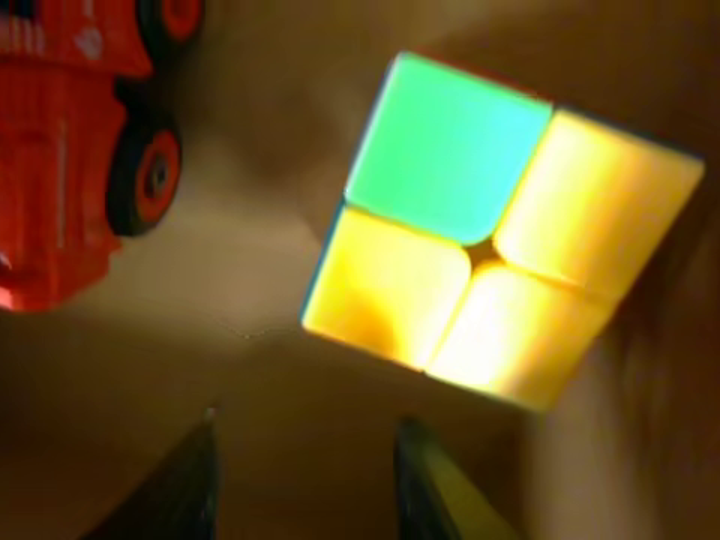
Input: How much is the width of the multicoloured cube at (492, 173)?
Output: roughly 5.1cm
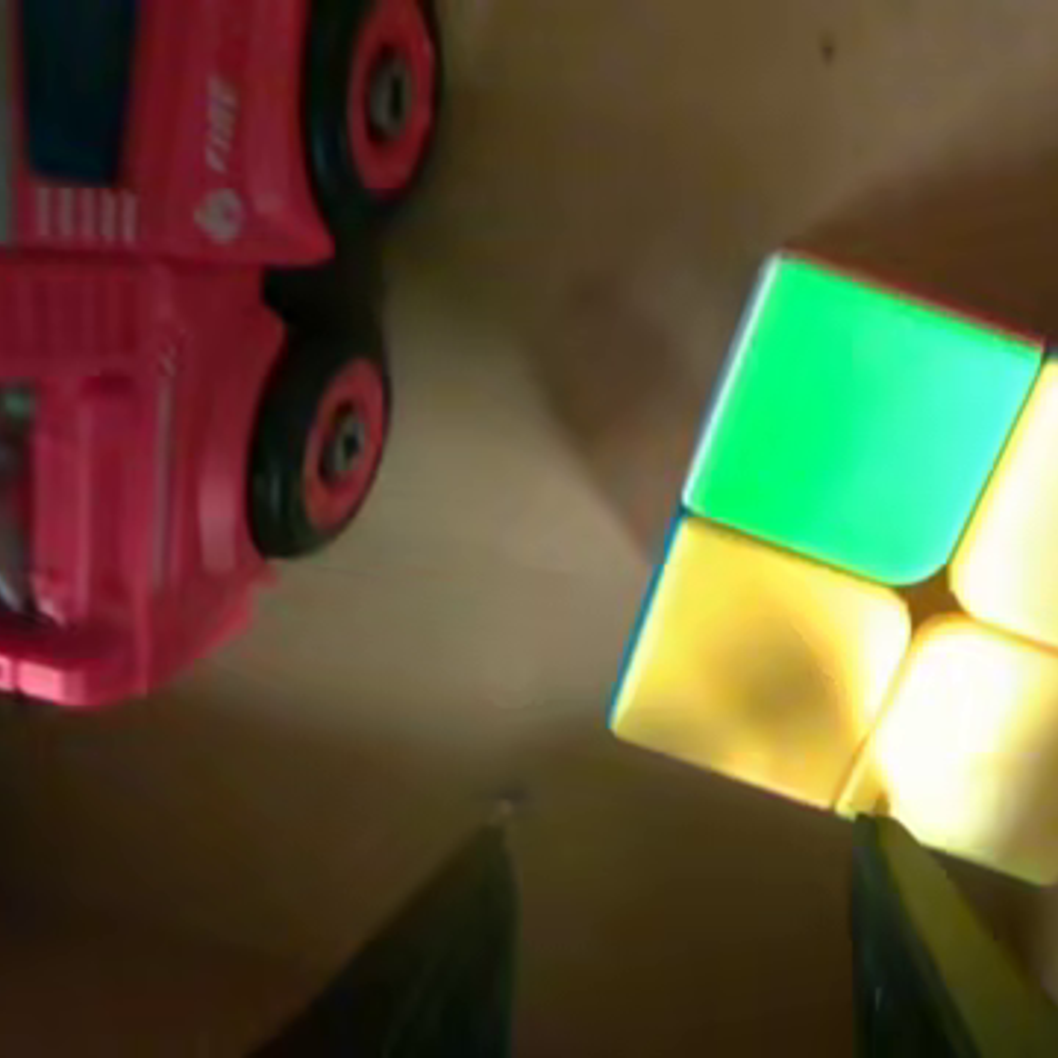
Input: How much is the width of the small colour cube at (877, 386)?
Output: roughly 2.6cm
